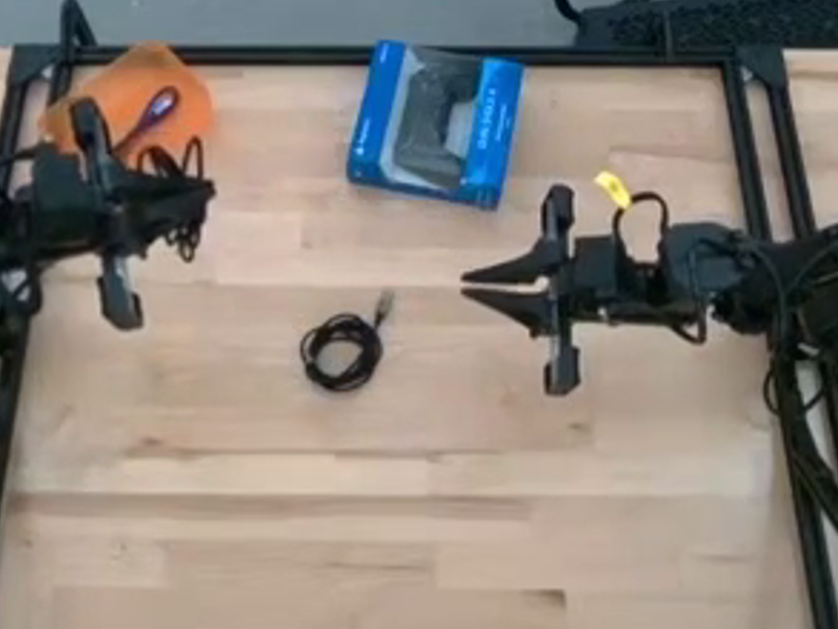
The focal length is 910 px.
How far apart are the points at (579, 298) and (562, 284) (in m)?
0.022
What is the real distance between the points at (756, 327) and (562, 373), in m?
0.183
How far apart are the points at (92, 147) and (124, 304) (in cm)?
13.2
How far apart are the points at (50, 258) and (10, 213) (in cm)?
4.5
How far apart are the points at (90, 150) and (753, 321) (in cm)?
57.2
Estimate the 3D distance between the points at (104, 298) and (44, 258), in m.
0.069
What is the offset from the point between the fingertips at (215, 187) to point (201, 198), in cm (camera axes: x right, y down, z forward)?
-0.9, 0.9, -1.0
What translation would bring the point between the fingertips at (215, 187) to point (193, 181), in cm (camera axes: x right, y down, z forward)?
-1.7, -0.4, -0.7
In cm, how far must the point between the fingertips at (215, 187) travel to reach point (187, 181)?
2.3
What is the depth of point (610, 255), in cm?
73.2
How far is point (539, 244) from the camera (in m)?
0.794
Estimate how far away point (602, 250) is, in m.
0.736
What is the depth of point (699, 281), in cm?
70.8
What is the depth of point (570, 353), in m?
0.753
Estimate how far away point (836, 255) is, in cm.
74.6
